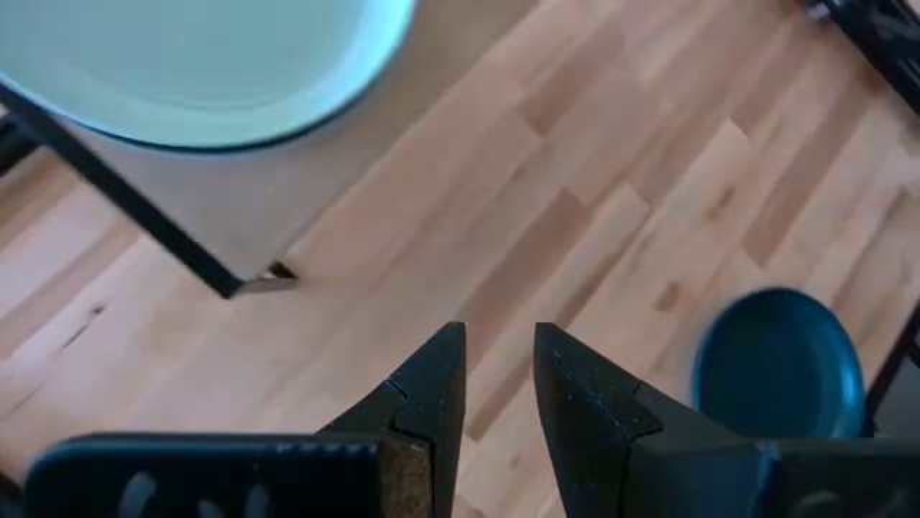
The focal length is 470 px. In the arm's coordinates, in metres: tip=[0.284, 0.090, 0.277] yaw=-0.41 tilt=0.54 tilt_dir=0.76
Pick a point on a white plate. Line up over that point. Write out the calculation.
White plate: at (170, 72)
Going straight down, the gripper lands at: (397, 334)
Gap right in the image ≈ -0.119 m
Gap up in the image ≈ 0.115 m
Image right, in the arm's axes = (cos(yaw), sin(yaw)) = (cos(-0.41), sin(-0.41)) = (0.917, -0.399)
Image up, in the arm's axes = (-sin(yaw), cos(yaw)) = (0.399, 0.917)
Move = gap right · image right + gap up · image up = -0.119 · (0.917, -0.399) + 0.115 · (0.399, 0.917) = (-0.063, 0.153) m
New position = tip + move = (0.284, 0.090) + (-0.063, 0.153) = (0.221, 0.243) m
Distance to move = √((-0.063)² + 0.153²) = 0.165 m
Lined up before the move (within 0.02 m)? 0.165 ≥ 0.02, so no
